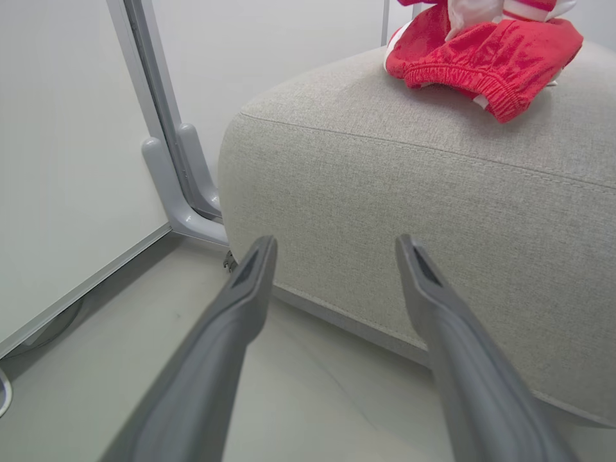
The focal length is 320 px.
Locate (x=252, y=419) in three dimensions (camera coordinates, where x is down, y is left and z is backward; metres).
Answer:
(0.245, 0.071, -0.422)

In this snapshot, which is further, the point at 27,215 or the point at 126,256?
the point at 126,256

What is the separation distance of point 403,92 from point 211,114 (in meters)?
0.48

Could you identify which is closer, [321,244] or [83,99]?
[321,244]

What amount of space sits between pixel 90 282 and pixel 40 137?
23.4 cm

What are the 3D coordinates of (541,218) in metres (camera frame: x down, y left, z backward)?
(-0.009, -0.173, -0.213)

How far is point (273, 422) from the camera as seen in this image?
416 millimetres

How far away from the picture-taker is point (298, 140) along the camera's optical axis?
318mm

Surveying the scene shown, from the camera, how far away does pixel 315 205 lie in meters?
0.32

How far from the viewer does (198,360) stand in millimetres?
69

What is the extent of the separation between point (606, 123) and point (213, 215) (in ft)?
2.14

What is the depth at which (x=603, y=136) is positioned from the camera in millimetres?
211

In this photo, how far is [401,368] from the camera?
0.45 meters

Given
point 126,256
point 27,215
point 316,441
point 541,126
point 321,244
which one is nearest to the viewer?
point 541,126

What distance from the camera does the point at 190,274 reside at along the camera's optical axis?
641mm

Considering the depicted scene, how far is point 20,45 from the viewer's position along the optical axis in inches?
14.97

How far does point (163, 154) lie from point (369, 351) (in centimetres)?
49.2

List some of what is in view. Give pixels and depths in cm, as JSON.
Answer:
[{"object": "grey seat", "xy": [512, 256], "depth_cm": 23.1}]
